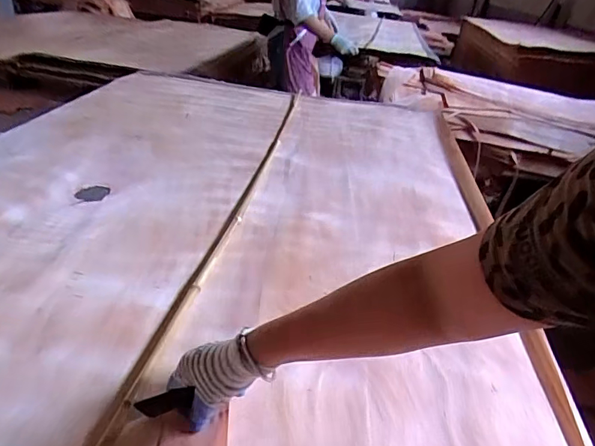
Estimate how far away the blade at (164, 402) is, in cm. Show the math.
Opposite edges: (133, 405), (193, 400)
Physical span: about 6.6 cm
Span in the image = sqrt((193 - 133)^2 + (405 - 400)^2) = 60 px
Focal length: about 450 px
Distance = focal length * physical span / span in the image = 450 * 6.6 / 60 = 49.5 cm
